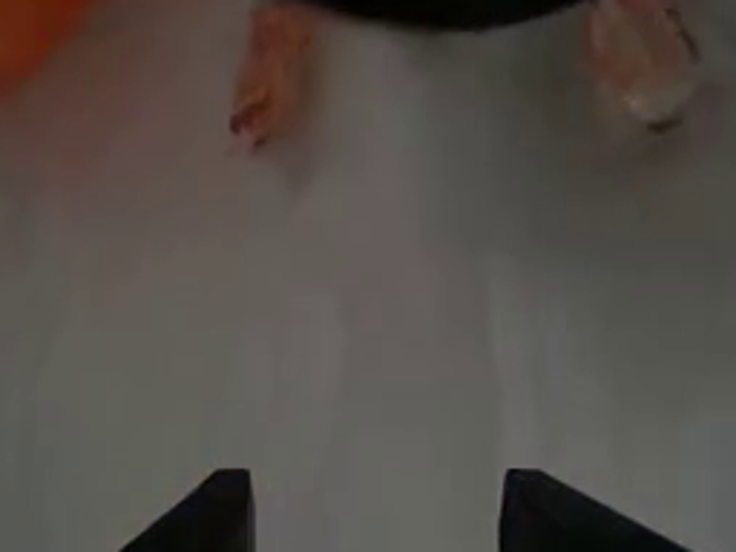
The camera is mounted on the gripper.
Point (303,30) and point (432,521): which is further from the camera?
point (303,30)

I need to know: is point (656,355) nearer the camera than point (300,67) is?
yes

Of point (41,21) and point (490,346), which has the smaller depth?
point (490,346)

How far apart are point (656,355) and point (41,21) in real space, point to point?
241mm

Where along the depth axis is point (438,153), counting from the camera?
258mm

